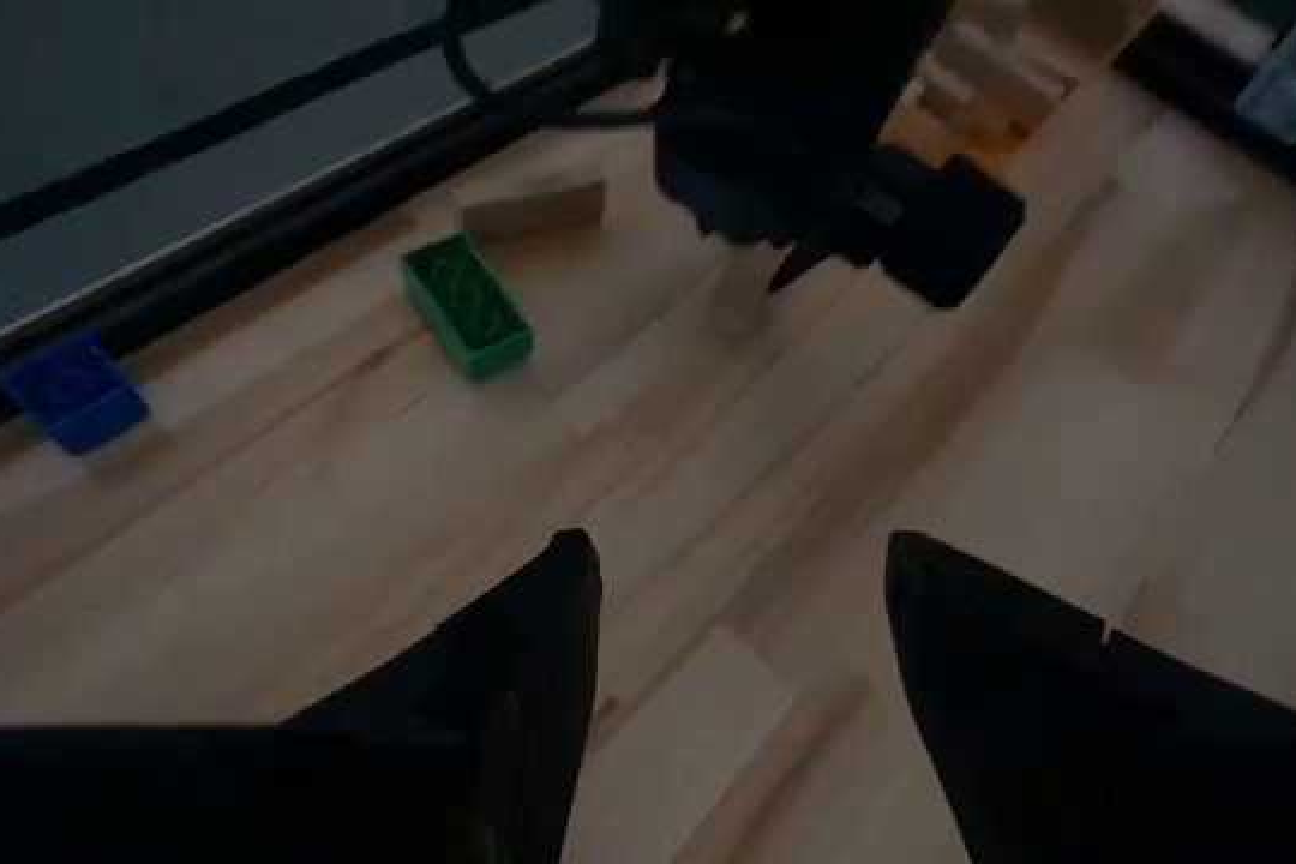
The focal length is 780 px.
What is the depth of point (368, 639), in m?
0.283
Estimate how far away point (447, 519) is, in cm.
31.1
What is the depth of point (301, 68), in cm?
154.5
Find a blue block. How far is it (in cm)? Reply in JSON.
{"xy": [66, 385], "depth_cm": 28.6}
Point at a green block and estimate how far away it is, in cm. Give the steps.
Pixel: (462, 298)
Edge pixels: (425, 247), (507, 366)
Size in pixels = sqrt((507 - 425)**2 + (366 - 247)**2) = 145 px
Actual size ~ 6.7 cm
Distance = focal length * actual size / size in pixels = 780 * 6.7 / 145 = 36.0 cm
